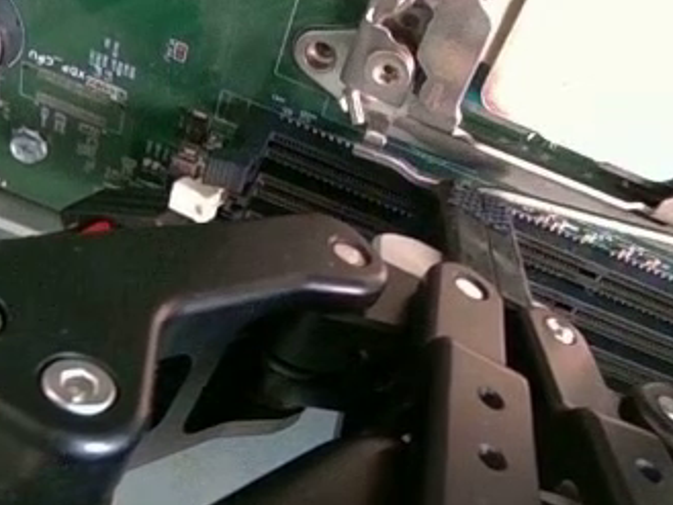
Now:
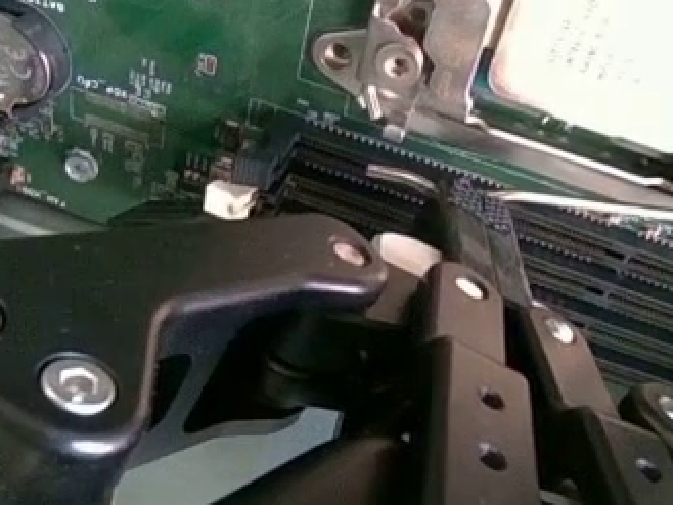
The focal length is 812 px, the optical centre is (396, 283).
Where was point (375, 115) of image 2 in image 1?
[357, 120]
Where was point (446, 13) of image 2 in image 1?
[444, 24]
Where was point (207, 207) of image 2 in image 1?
[173, 204]
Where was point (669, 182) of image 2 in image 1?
[651, 208]
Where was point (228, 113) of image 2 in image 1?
[195, 103]
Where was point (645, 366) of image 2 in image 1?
hidden
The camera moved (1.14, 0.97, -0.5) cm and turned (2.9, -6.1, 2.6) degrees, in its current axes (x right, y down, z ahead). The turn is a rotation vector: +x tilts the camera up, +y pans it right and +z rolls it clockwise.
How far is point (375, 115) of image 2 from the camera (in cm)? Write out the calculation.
Match in image 1: (357, 120)
Lens distortion: small
Without the rotation = (357, 120) rotated by (-2.9, 6.1, -2.6) degrees = (437, 162)
Parallax in x = 437 - 375 = 62 px
Pixels from centre = 437 - 396 = 41 px
Depth = (focal length × move right - pixels from centre × move ahead) / parallax = (812 × 1.14 - 41 × (-0.5)) / 62 = (925.68 - (-20.5)) / 62 = 946.18 / 62 = 15.3 cm
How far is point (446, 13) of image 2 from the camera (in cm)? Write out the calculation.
Match in image 1: (444, 24)
Lens distortion: small
Without the rotation = (444, 24) rotated by (-2.9, 6.1, -2.6) degrees = (519, 62)
Parallax in x = 519 - 446 = 73 px
Pixels from centre = 519 - 396 = 123 px
Depth = (focal length × move right - pixels from centre × move ahead) / parallax = (812 × 1.14 - 123 × (-0.5)) / 73 = (925.68 - (-61.5)) / 73 = 987.18 / 73 = 13.5 cm
